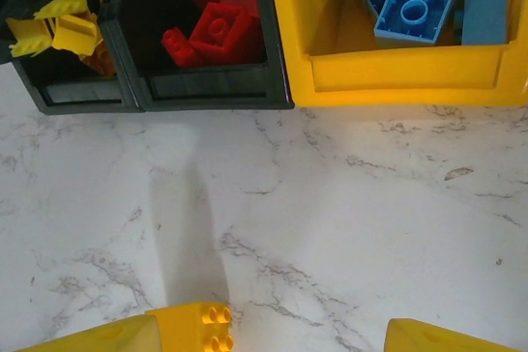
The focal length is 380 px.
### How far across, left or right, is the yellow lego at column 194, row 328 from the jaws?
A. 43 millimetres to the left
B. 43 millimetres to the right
A

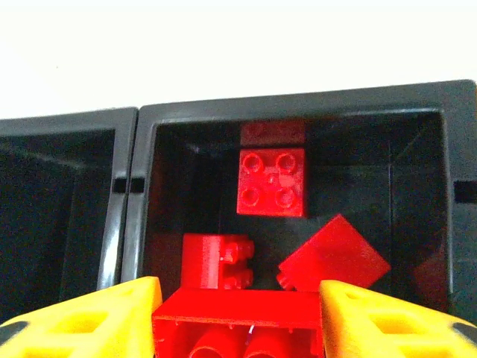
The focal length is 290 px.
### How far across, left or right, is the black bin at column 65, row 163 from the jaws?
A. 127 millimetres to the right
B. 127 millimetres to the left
B

